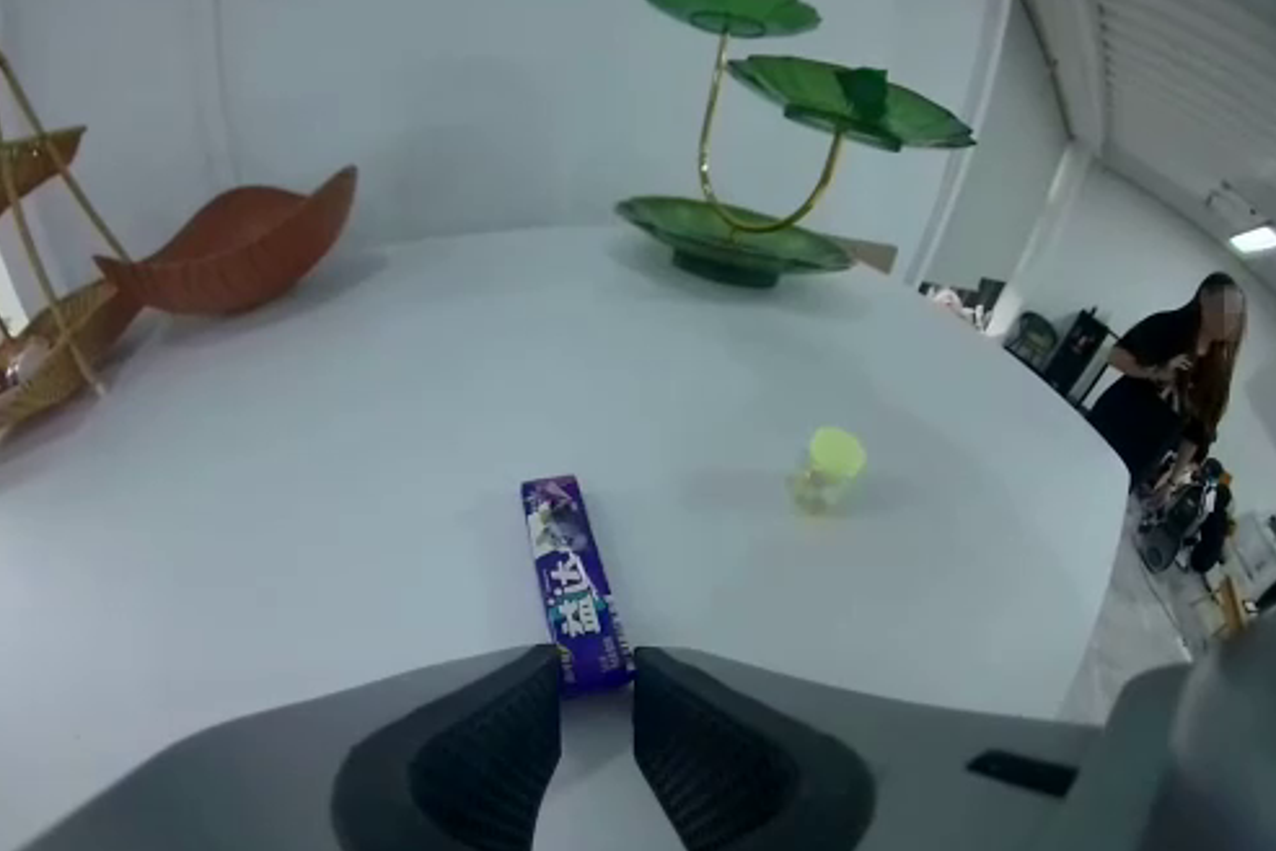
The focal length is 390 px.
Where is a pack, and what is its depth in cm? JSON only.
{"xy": [575, 570], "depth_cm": 12.8}
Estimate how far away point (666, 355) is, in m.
0.239
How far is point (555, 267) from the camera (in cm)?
34.0
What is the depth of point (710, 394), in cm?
21.2
